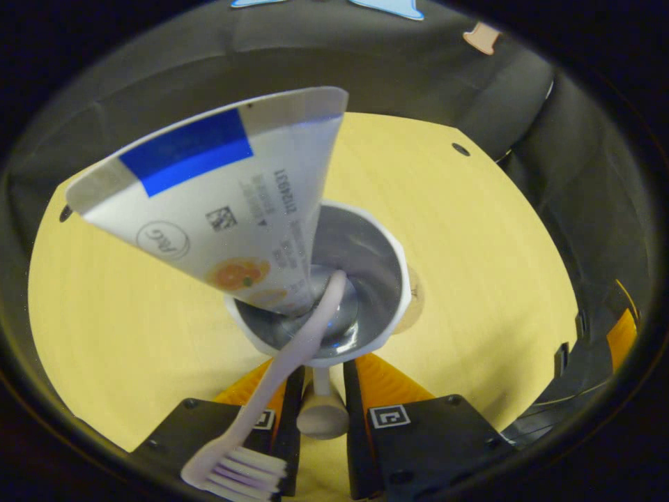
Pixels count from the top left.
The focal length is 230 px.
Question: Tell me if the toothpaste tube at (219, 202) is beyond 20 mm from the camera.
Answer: Yes.

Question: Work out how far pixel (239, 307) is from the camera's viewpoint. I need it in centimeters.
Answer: 9.1 cm.

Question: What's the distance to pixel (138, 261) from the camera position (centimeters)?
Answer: 19.5 cm.

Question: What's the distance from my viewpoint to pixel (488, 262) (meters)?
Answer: 0.290 m.

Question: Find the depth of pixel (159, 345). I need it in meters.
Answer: 0.156 m.

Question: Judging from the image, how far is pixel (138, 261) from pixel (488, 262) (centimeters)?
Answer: 49.1 cm.

